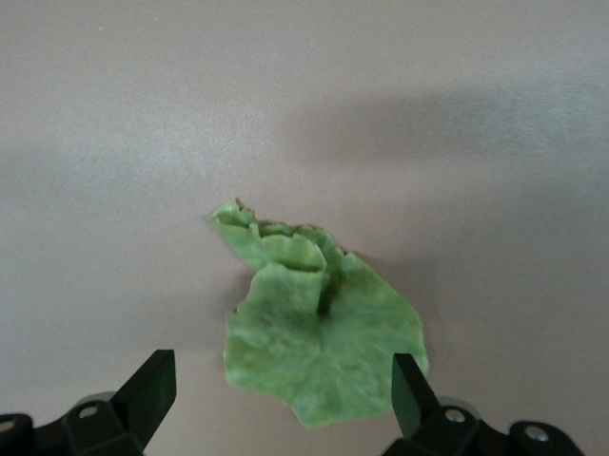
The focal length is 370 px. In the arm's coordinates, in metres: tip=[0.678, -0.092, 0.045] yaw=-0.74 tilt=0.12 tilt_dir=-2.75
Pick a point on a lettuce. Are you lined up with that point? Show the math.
Lettuce: pixel (319, 332)
Going straight down, the gripper lands at: (292, 329)
Gap right in the image ~ 0.015 m
Gap up in the image ~ -0.004 m
Image right, in the arm's axes = (cos(yaw), sin(yaw)) = (cos(-0.74), sin(-0.74)) = (0.738, -0.674)
Image up, in the arm's axes = (-sin(yaw), cos(yaw)) = (0.674, 0.738)
Move = gap right * image right + gap up * image up = 0.015 * (0.738, -0.674) + (-0.004) * (0.674, 0.738) = (0.008, -0.013) m
Target = tip + move = (0.678, -0.092) + (0.008, -0.013) = (0.686, -0.105) m
Distance to move = sqrt(0.008**2 + (-0.013)**2) = 0.015 m
Lined up (within 0.02 m)? 0.015 < 0.02, so yes
